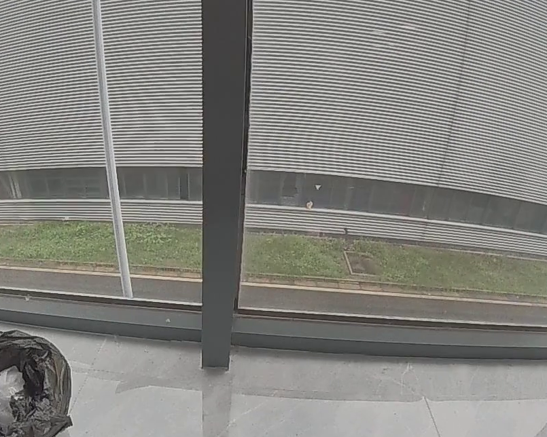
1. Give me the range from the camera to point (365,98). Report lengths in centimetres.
About 69.7 centimetres from the camera.
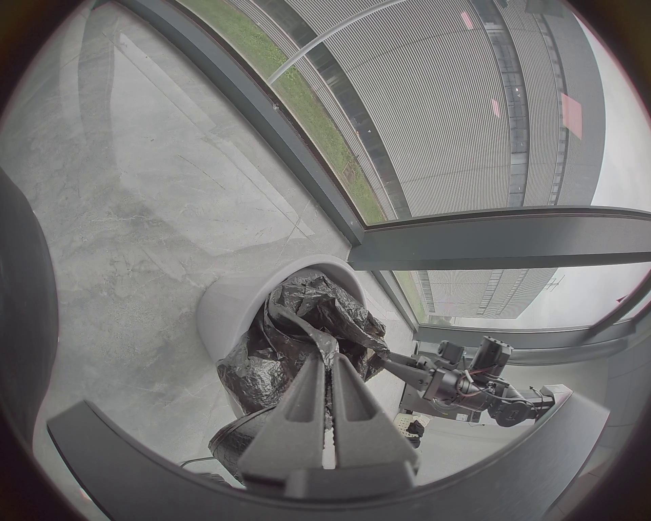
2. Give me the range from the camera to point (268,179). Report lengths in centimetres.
About 40.3 centimetres from the camera.
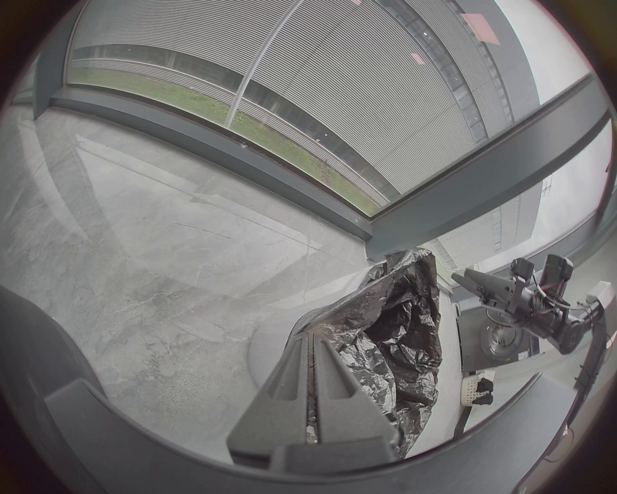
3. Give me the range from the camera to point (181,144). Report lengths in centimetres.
About 29.0 centimetres from the camera.
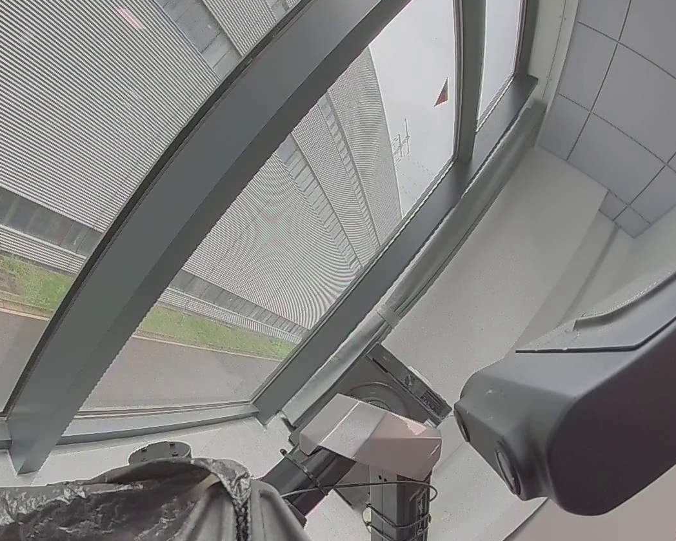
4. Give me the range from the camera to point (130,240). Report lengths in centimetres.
About 53.5 centimetres from the camera.
